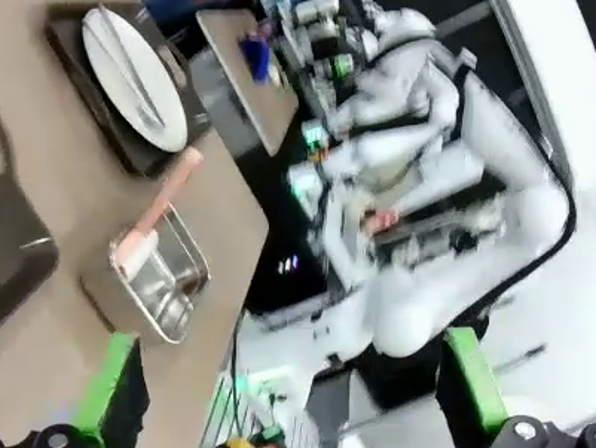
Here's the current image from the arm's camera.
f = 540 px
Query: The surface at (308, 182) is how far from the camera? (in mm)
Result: Depth: 2120 mm.
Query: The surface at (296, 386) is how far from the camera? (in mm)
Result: Depth: 1076 mm.
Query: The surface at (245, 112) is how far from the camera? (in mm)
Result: Depth: 1927 mm.
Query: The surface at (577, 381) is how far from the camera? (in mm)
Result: Depth: 2591 mm.
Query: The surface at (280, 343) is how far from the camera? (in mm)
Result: Depth: 1075 mm.
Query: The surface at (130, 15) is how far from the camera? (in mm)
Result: Depth: 922 mm.
